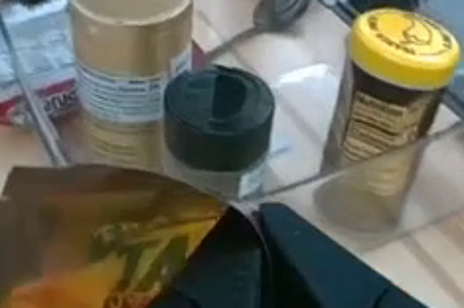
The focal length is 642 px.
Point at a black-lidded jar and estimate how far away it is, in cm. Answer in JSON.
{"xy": [220, 121], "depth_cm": 24.7}
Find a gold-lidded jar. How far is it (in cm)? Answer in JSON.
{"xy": [389, 117], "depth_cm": 28.8}
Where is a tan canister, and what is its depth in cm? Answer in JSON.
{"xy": [133, 58], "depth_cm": 29.7}
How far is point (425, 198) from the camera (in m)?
0.33
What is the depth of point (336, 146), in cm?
32.5
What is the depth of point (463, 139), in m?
0.30
